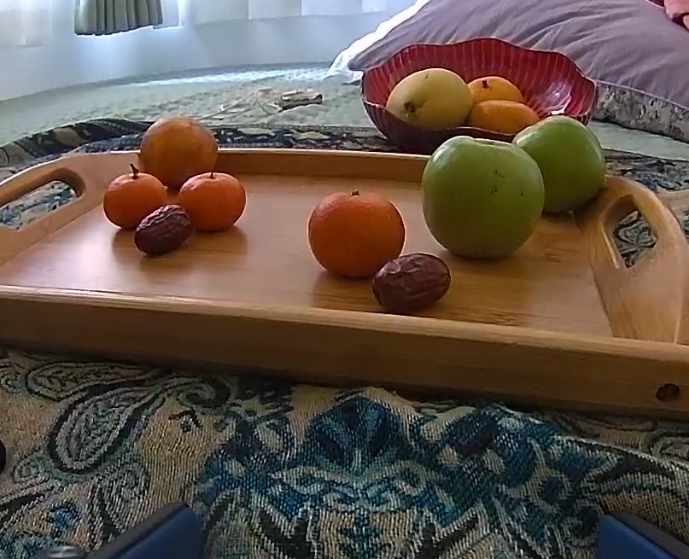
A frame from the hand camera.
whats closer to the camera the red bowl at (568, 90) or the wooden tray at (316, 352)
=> The wooden tray.
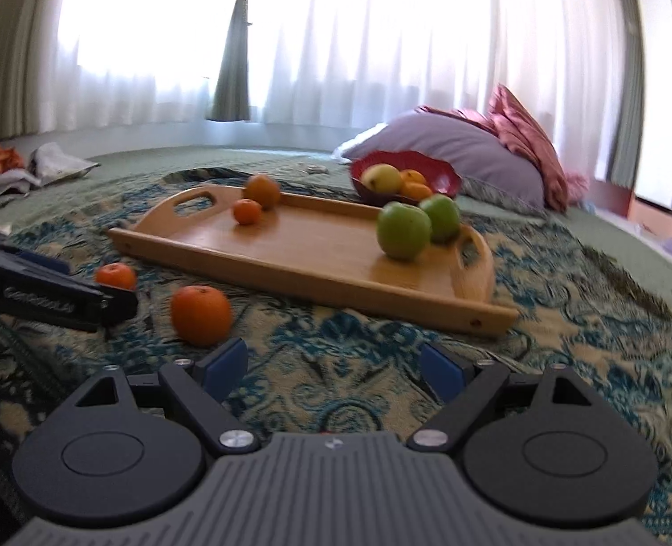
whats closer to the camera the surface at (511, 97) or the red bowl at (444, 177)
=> The red bowl at (444, 177).
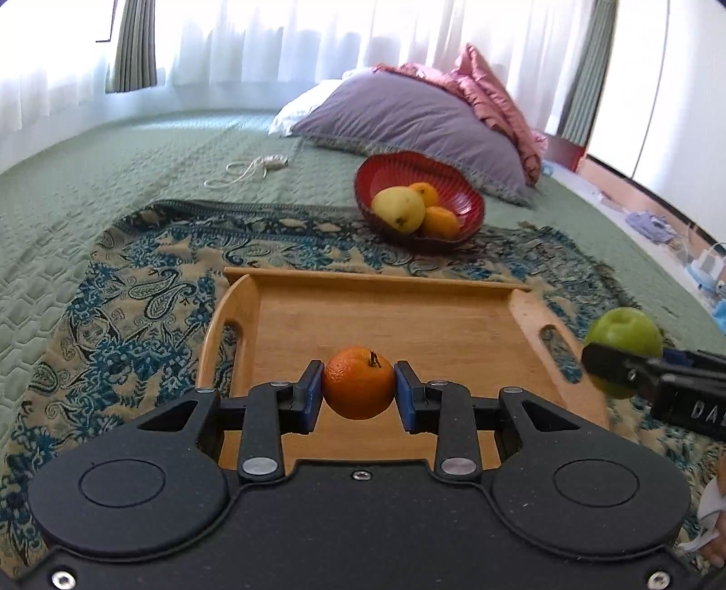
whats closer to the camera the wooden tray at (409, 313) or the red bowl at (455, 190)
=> The wooden tray.
